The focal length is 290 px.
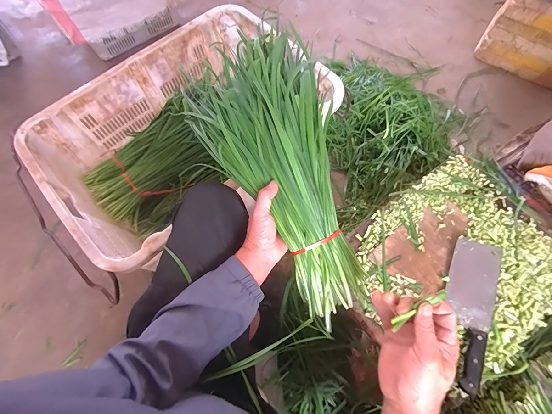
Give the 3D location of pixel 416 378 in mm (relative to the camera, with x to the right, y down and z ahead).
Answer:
(154, 189, 315)

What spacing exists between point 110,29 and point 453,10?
150.7cm

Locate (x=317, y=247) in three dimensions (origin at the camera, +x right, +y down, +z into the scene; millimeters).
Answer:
(67, 66, 464)

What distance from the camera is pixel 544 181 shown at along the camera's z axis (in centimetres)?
76.4

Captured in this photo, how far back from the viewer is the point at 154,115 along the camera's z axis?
0.89 meters

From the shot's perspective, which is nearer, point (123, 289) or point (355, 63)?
point (123, 289)

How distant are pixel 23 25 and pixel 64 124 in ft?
3.52

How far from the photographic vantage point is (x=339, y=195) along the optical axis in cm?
99.5

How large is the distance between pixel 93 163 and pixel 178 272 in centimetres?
56.3

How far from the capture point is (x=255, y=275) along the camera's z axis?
458 mm

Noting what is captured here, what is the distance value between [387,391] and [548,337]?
0.78 m

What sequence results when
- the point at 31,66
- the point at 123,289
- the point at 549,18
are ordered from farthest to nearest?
the point at 31,66
the point at 549,18
the point at 123,289

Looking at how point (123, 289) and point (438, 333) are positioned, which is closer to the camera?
point (438, 333)

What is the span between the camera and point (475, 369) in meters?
0.52

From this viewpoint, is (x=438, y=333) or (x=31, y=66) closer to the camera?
(x=438, y=333)

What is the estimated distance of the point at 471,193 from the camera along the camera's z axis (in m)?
0.70

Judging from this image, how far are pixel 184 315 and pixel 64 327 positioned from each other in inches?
27.56

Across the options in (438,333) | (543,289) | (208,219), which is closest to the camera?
(438,333)

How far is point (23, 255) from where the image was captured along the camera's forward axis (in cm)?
92.0

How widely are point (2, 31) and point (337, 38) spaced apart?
139.9cm

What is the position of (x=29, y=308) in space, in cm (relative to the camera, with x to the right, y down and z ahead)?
(-74.8, 30.7, 87.0)

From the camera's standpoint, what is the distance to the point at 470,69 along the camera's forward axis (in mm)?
1215

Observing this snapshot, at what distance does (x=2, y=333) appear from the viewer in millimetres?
838
